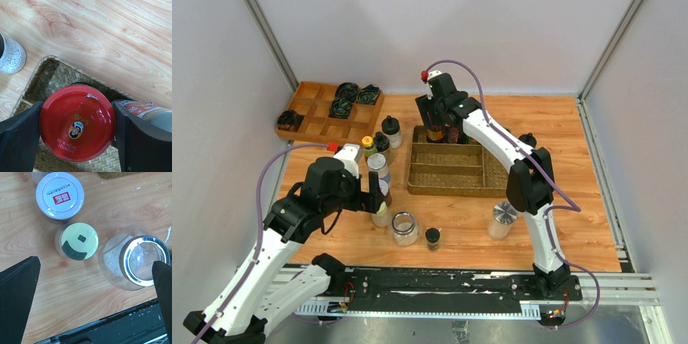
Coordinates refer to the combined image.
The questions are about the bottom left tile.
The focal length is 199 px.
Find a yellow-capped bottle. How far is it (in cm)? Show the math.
Position in the image: (77, 241)
Edges: (59, 241), (98, 241)
Span in the image = 98 - 59 = 39 px
Physical span ≈ 4.7 cm
Distance from the camera = focal length · physical span / span in the image = 199 · 4.7 / 39 = 24.0 cm
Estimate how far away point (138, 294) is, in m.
0.372
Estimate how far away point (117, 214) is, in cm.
36.5
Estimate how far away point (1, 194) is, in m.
0.326
